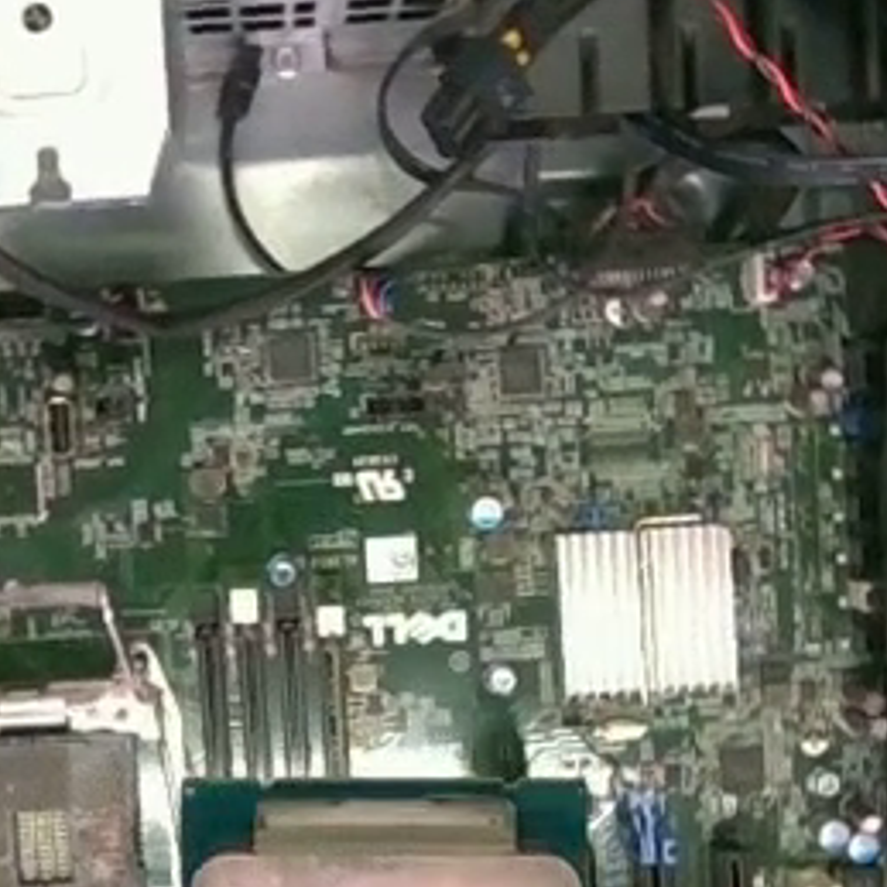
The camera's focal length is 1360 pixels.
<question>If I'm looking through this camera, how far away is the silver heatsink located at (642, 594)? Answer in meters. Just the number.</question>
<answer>0.343</answer>
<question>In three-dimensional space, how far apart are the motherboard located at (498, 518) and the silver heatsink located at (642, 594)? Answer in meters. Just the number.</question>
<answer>0.041</answer>
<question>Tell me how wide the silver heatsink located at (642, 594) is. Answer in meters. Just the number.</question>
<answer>0.044</answer>
